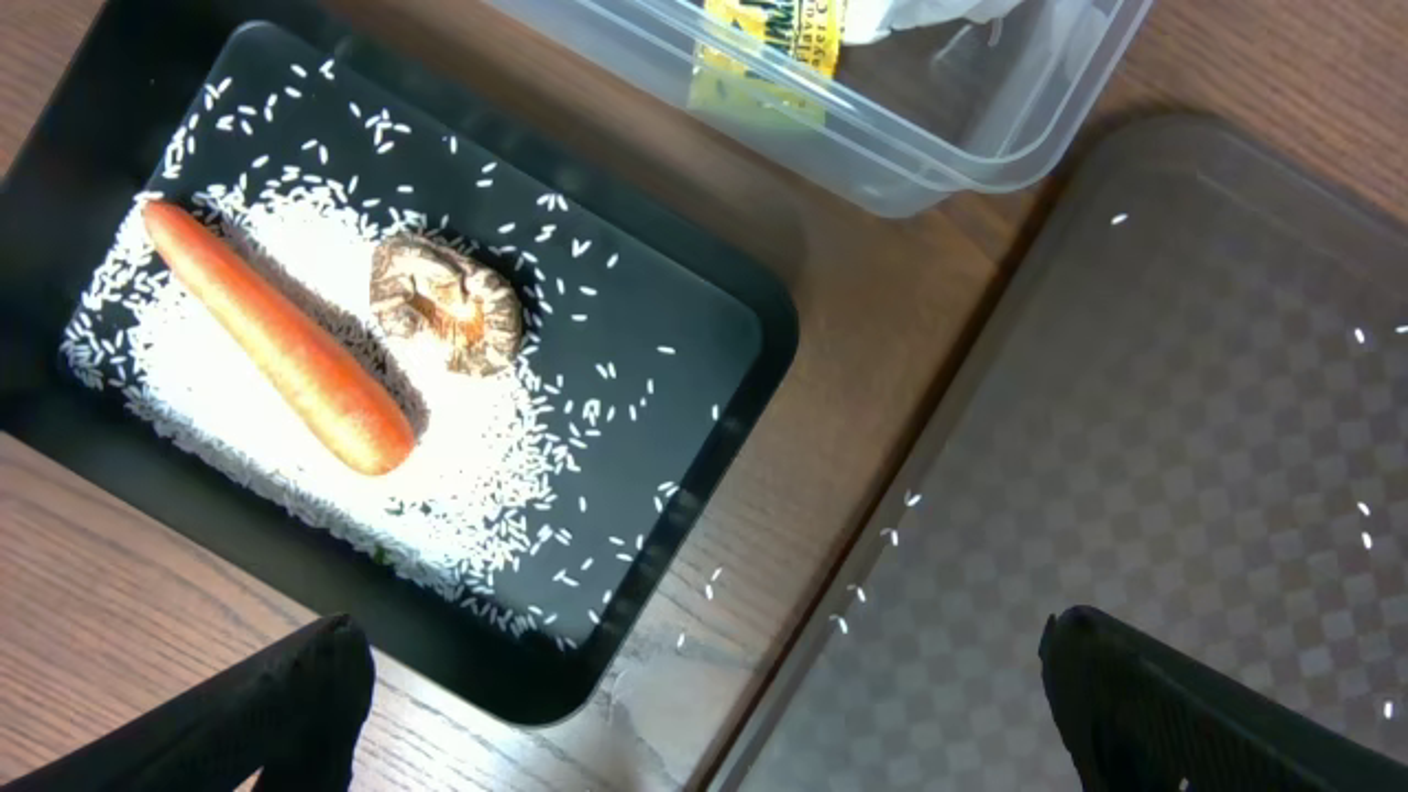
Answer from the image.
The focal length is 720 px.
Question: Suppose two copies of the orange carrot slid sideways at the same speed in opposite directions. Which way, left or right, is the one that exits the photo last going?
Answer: right

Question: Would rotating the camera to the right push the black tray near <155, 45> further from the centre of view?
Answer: yes

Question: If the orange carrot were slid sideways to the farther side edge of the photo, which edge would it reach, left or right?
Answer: right

